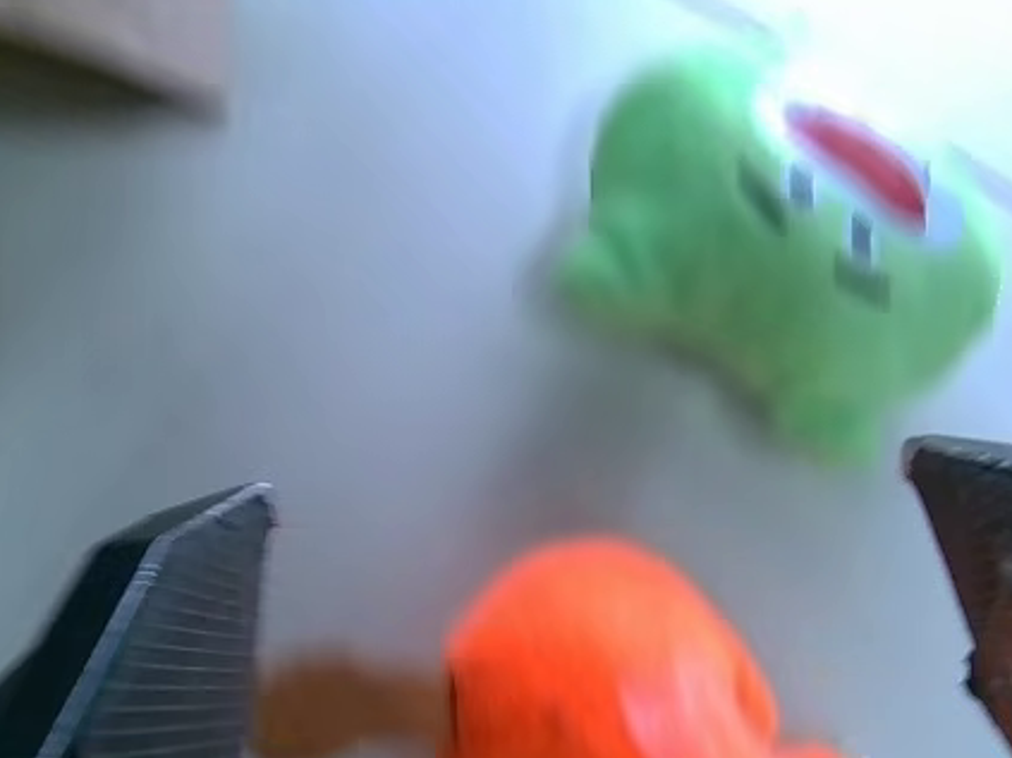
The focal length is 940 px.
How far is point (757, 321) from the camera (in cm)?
19.5
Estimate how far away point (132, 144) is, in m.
0.20
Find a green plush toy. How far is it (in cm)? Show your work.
Position in the image: (764, 237)
Edge pixels: (600, 134), (961, 355)
Apparent size = √((961 - 600)² + (355 - 134)²) = 423 px
Actual size ≈ 9.4 cm
Depth = focal length × actual size / apparent size = 940 × 9.4 / 423 = 20.9 cm
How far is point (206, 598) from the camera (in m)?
0.09
